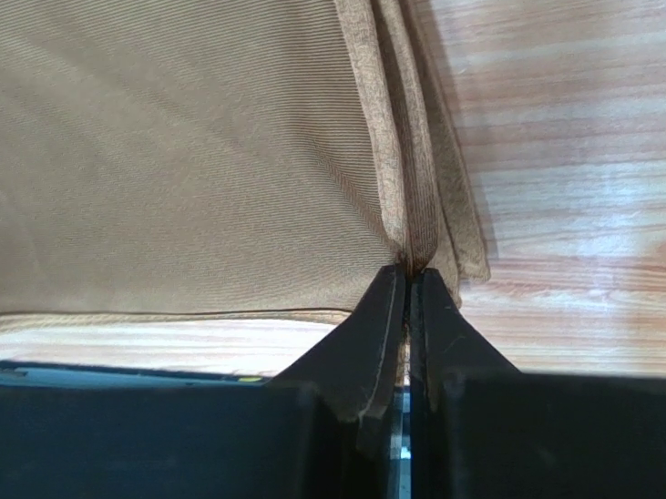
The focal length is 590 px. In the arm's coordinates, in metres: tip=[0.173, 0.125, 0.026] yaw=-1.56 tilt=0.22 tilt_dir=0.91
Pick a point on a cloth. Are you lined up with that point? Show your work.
Cloth: pixel (144, 144)
Where the gripper would land: (411, 249)
Offset right in the picture ≈ -0.076 m
Offset up in the picture ≈ 0.019 m
Picture right, in the arm's axes = (cos(yaw), sin(yaw)) = (cos(-1.56), sin(-1.56)) = (0.011, -1.000)
Picture up, in the arm's axes = (-sin(yaw), cos(yaw)) = (1.000, 0.011)
Move = offset right · picture right + offset up · picture up = -0.076 · (0.011, -1.000) + 0.019 · (1.000, 0.011) = (0.018, 0.076) m
Goal = tip + move = (0.173, 0.125) + (0.018, 0.076) = (0.191, 0.201) m
Length of the move = √(0.018² + 0.076²) = 0.078 m
Lined up (within 0.02 m)? 0.078 ≥ 0.02, so no
